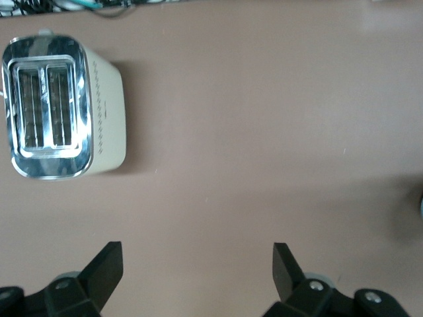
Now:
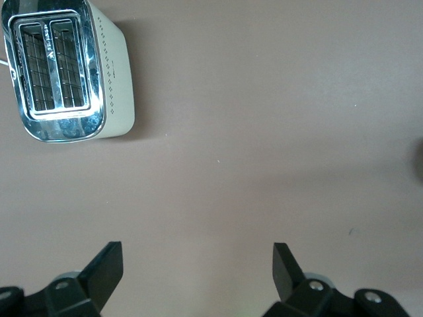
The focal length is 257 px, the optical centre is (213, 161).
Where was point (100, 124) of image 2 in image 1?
[87, 163]
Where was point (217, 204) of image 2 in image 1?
[204, 242]
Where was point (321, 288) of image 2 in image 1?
on the gripper
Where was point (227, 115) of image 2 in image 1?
[217, 154]
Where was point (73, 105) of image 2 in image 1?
[62, 143]
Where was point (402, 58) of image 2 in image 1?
[389, 105]
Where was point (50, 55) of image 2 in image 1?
[44, 98]
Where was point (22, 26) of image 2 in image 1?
[20, 70]
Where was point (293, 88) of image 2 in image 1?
[282, 130]
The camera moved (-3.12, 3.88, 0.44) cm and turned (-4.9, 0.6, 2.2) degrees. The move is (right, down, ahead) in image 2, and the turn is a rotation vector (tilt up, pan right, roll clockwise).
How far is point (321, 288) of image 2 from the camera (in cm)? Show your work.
In image 1: it moves with the camera, so can't triangulate
Depth by eye: about 10.1 cm
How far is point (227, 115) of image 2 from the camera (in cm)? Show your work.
In image 1: (217, 154)
Lens distortion: small
Without the rotation = (217, 154) rotated by (4.9, -0.6, -2.2) degrees = (214, 132)
Parallax in y = 132 - 115 = 17 px
Pixels from centre = 132 - 161 = -29 px
Depth = (focal length * move down - pixels from centre * move ahead) / parallax = (257 * 3.88 - (-29) * 0.44) / 17 = (997.16 - (-12.76)) / 17 = 1009.92 / 17 = 59.4 cm
